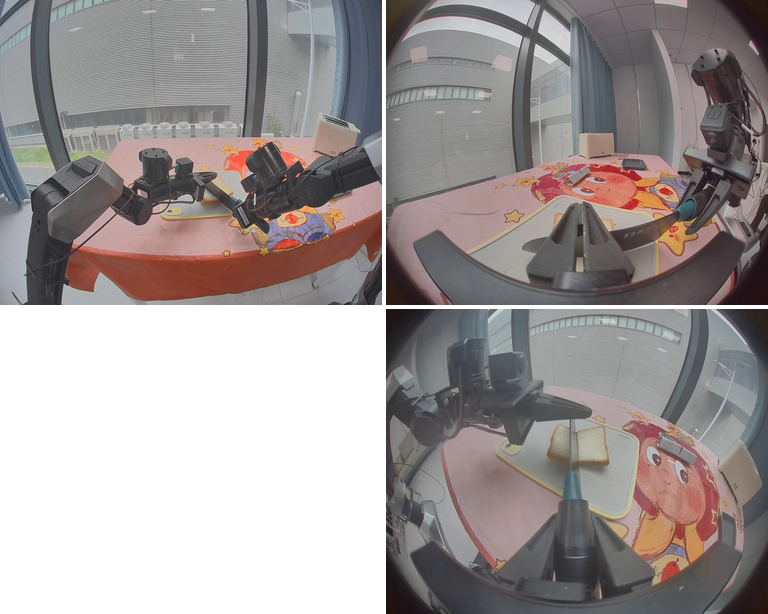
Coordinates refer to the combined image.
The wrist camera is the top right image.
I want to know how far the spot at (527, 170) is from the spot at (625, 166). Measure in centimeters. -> Estimated: 42 centimeters.
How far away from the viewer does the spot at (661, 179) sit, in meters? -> About 0.28 meters.
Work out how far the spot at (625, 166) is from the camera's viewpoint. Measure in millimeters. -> Roughly 404 millimeters.
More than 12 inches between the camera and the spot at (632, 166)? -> Yes.
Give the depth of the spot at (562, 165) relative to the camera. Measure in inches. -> The spot at (562, 165) sits about 20 inches away.
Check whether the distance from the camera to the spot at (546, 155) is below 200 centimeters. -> Yes.
